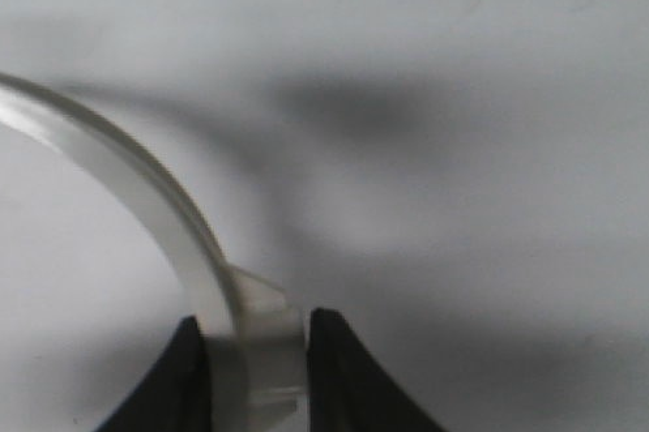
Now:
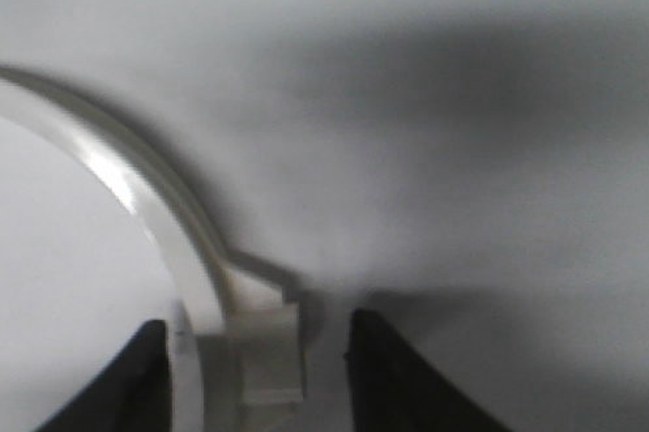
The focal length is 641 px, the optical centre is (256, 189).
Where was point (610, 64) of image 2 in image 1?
[300, 122]
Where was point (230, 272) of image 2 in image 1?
moved
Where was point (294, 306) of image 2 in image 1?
moved
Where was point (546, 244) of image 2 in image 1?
[264, 250]
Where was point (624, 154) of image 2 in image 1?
[313, 185]
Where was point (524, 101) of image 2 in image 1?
[244, 147]
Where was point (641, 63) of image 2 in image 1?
[321, 122]
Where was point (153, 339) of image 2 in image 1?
on the gripper
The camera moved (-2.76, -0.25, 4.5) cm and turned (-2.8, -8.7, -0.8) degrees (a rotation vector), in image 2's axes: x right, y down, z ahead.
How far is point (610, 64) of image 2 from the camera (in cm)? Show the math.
Match in image 1: (300, 122)
Lens distortion: small
Corrected for the turn = (300, 122) rotated by (2.8, 8.7, 0.8) degrees = (401, 90)
Shift in x = 401 - 610 = -209 px
Pixels from centre = 401 - 256 = 145 px
Depth = (focal length × move right - pixels from centre × move ahead) / shift = (641 × (-2.76) - 145 × 4.5) / (-209) = (-1769.16 - 652.5) / (-209) = -2421.66 / (-209) = 11.6 cm
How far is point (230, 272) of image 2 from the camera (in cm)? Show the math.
Match in image 1: it moved, so can't triangulate
Estimated depth ≈ 11.8 cm
